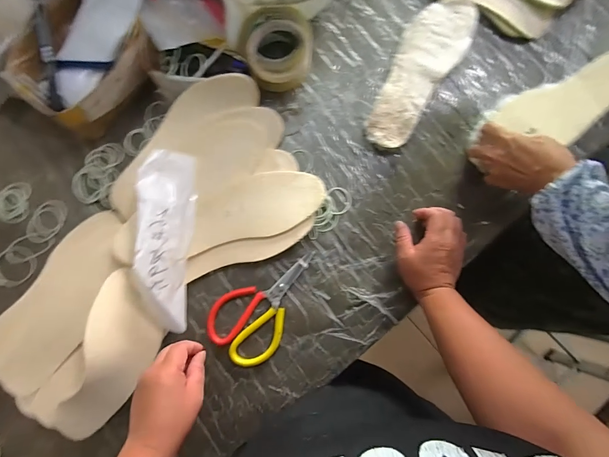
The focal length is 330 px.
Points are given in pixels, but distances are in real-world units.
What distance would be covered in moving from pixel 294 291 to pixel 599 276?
34.8 cm

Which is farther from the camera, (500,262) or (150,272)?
(500,262)

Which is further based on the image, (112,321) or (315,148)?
(315,148)

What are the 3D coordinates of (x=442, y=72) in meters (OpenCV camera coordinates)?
(0.211, -0.240, 0.514)

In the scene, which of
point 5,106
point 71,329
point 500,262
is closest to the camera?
point 71,329

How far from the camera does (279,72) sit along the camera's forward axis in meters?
0.476

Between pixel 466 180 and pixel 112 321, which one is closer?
pixel 112 321

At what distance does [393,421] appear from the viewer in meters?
0.287

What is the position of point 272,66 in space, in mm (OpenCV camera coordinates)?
(-48, -238, 480)

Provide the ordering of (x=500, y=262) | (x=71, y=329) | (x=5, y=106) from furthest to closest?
1. (x=500, y=262)
2. (x=5, y=106)
3. (x=71, y=329)

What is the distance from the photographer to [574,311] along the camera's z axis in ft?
1.731

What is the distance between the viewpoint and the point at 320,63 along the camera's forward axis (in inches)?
20.87

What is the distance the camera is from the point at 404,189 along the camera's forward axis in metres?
0.508

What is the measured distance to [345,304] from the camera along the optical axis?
48.4 centimetres

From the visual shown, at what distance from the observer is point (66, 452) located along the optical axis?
44.9 cm

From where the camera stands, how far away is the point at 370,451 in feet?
0.750

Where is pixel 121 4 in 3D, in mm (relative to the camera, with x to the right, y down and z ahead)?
(-257, -313, 447)

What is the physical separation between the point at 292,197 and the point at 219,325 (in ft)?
0.723

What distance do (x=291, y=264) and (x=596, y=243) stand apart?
35.1 cm

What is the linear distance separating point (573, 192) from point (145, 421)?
1.681 feet

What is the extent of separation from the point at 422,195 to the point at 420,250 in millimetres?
108

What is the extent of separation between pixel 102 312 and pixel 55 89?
0.329 m

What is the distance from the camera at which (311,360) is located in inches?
18.52
